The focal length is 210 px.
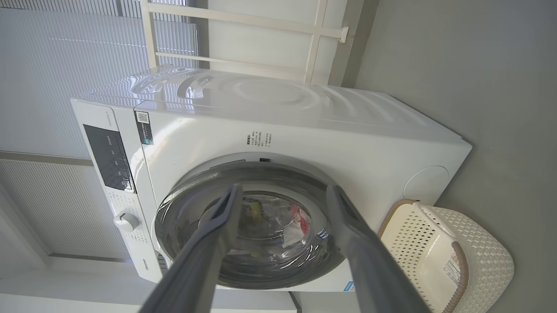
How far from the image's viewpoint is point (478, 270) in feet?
0.992

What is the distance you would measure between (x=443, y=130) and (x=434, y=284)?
0.351 meters

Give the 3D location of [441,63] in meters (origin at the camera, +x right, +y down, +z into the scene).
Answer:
(0.407, -0.232, 0.519)

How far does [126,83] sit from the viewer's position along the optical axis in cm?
44.1

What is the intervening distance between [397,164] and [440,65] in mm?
319

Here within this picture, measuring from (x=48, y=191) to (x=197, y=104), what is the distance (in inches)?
59.99

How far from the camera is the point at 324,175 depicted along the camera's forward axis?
402mm

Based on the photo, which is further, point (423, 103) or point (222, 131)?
point (423, 103)

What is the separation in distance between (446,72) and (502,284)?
449 millimetres

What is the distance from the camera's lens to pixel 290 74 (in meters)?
0.965

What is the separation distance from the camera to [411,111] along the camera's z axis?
52.7 cm

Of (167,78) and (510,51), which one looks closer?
(510,51)

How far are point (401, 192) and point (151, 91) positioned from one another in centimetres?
55.7

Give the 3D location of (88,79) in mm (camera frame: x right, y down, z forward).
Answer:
(-878, -356, 952)

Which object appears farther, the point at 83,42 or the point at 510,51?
the point at 83,42

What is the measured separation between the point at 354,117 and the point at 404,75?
13.33 inches

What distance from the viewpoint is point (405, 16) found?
66.9cm

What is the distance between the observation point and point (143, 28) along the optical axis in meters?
0.866

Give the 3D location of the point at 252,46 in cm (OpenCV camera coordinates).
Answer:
(-11.2, -46.8, 90.3)

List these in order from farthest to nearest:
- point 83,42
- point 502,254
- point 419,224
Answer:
point 83,42
point 419,224
point 502,254

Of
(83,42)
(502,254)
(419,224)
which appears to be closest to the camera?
(502,254)

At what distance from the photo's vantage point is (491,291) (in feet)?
1.022

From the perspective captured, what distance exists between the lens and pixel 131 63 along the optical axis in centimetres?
93.3
